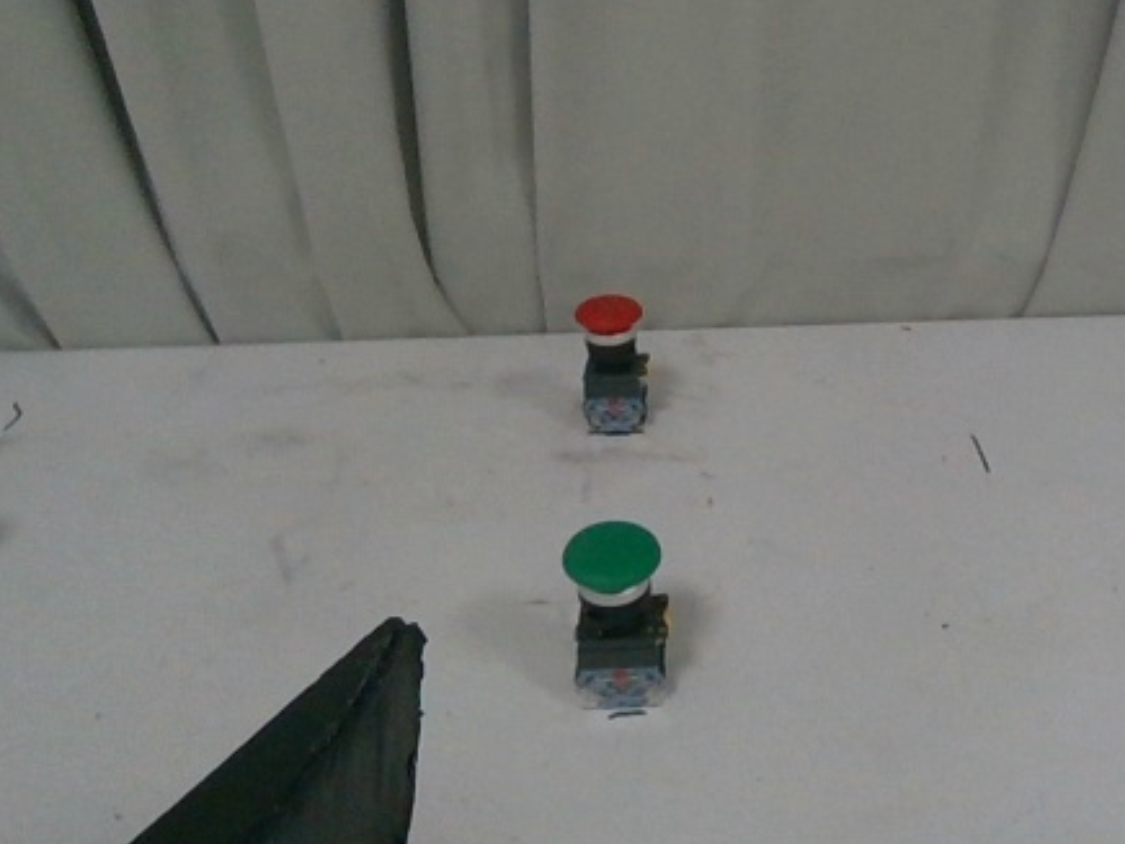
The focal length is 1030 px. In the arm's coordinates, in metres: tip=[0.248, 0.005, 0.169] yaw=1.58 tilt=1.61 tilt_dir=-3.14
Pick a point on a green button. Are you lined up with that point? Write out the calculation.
Green button: pixel (607, 558)
Going straight down, the gripper lands: below the image
Offset right in the image ≈ -0.054 m
Offset up in the image ≈ 0.247 m
Image right, in the arm's axes = (cos(yaw), sin(yaw)) = (cos(1.58), sin(1.58)) = (-0.009, 1.000)
Image up, in the arm's axes = (-sin(yaw), cos(yaw)) = (-1.000, -0.009)
Move = offset right * image right + offset up * image up = -0.054 * (-0.009, 1.000) + 0.247 * (-1.000, -0.009) = (-0.247, -0.056) m
New position = tip + move = (0.248, 0.005) + (-0.247, -0.056) = (0.001, -0.051) m
Distance to move = sqrt((-0.247)^2 + (-0.056)^2) = 0.253 m
Lined up (within 0.02 m)? 0.253 >= 0.02, so no
